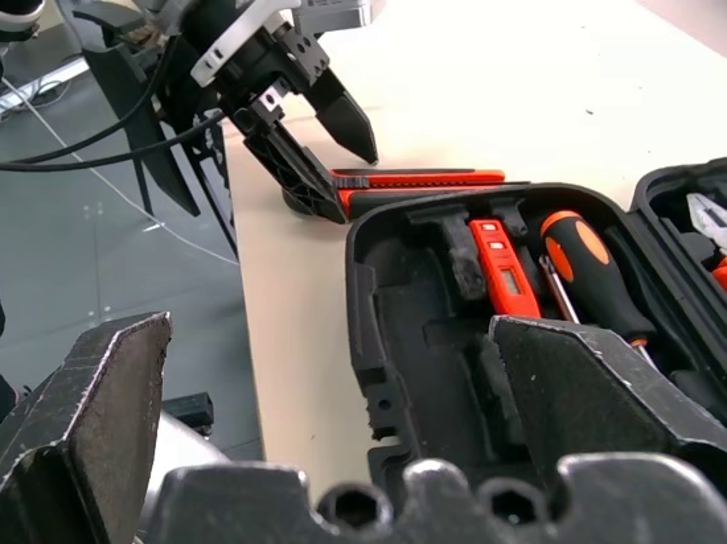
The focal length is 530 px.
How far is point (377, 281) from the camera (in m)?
0.27
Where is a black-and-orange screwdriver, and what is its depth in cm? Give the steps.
Pixel: (584, 263)
Opposite edges: (580, 305), (622, 279)
Size in pixels = √((622 - 580)² + (305 - 279)²) = 49 px
Physical size ≈ 2.1 cm
Depth = focal length × physical size / size in pixels = 530 × 2.1 / 49 = 22.7 cm
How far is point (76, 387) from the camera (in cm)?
6.5
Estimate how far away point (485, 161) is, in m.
0.34
